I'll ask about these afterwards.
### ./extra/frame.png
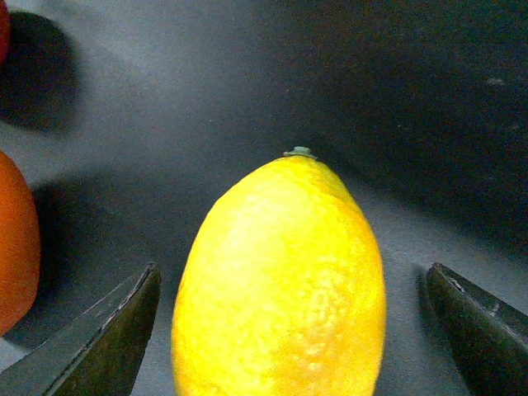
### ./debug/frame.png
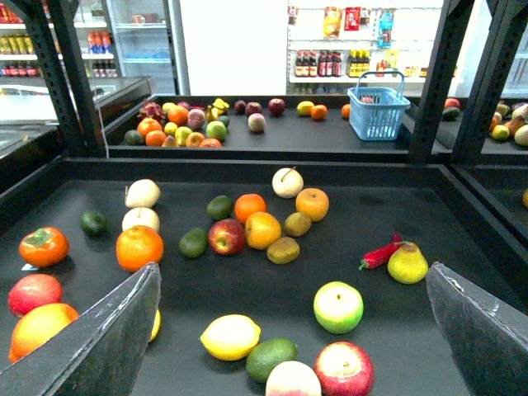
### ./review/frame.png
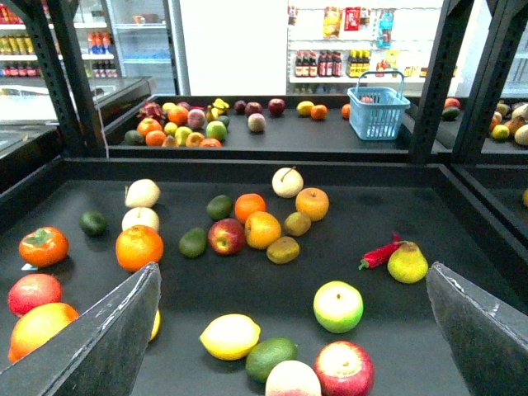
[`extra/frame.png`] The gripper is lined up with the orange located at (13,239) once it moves 9.2 centimetres left and 0.4 centimetres up.
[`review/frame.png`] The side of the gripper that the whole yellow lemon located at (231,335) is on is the left.
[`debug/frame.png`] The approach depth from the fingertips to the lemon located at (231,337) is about 25.5 centimetres.
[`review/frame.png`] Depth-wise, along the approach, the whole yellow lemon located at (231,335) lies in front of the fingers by 25.6 centimetres.
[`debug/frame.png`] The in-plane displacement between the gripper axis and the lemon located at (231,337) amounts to 5.8 centimetres left and 36.0 centimetres down.
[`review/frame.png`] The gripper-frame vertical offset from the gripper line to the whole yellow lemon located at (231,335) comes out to 35.9 centimetres down.
